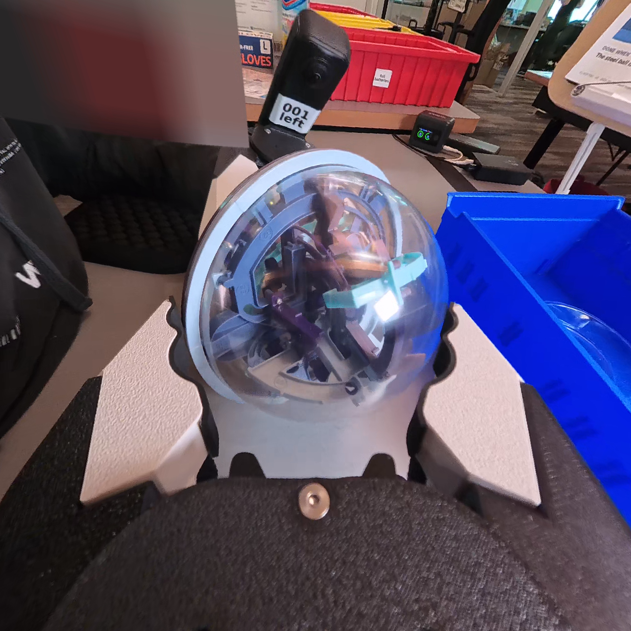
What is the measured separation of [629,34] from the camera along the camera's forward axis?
0.998 ft

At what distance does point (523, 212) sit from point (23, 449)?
1.577 ft

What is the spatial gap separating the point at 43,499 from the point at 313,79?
27.1cm

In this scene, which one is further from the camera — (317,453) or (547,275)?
(547,275)

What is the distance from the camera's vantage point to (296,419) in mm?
135

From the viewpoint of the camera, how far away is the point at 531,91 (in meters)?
4.693

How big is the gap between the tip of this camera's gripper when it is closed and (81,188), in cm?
37.7

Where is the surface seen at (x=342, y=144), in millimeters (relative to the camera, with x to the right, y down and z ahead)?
(58, -372, 575)

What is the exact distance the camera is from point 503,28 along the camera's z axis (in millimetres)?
4531

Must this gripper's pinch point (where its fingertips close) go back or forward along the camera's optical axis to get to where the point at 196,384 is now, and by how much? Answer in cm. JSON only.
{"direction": "back", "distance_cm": 7.4}

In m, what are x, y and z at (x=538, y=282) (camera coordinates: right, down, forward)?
(0.290, -0.042, 0.343)

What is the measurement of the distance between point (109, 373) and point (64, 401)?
184 millimetres

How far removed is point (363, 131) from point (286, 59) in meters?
0.539

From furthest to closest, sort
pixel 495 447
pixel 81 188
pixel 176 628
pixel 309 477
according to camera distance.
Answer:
pixel 81 188 → pixel 309 477 → pixel 495 447 → pixel 176 628

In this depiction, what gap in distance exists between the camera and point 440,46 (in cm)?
71.2

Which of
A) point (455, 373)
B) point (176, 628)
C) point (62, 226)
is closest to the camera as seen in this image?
point (176, 628)

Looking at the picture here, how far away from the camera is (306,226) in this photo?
12.2 centimetres

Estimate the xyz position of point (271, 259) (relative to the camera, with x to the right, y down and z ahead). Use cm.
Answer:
(-2.0, -2.6, 12.3)

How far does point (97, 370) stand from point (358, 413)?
221 millimetres

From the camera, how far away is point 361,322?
120 millimetres

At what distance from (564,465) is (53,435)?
0.391ft

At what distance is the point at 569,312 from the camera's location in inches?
11.48

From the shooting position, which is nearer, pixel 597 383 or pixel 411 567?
pixel 411 567

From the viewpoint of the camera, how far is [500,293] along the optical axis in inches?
8.11

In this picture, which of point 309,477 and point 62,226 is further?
point 62,226

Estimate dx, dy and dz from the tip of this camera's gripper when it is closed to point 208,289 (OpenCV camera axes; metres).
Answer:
(-0.048, 0.003, -0.034)

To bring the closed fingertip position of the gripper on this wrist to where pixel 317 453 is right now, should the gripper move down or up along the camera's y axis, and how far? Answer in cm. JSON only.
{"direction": "down", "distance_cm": 11.8}
